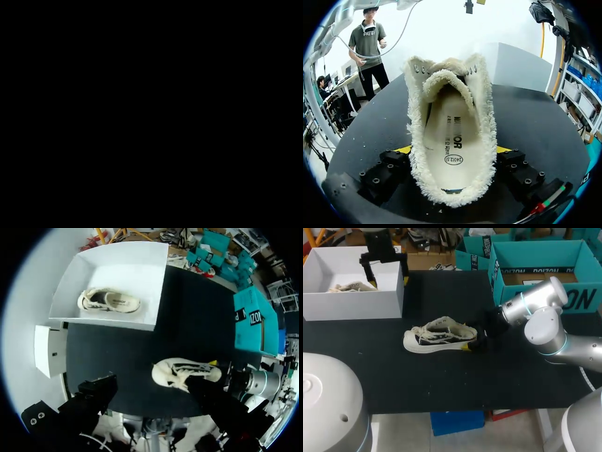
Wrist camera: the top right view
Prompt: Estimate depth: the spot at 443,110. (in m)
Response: 0.135

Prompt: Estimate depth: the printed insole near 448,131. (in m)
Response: 0.111

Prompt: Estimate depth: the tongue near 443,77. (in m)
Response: 0.099

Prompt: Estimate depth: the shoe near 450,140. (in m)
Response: 0.101

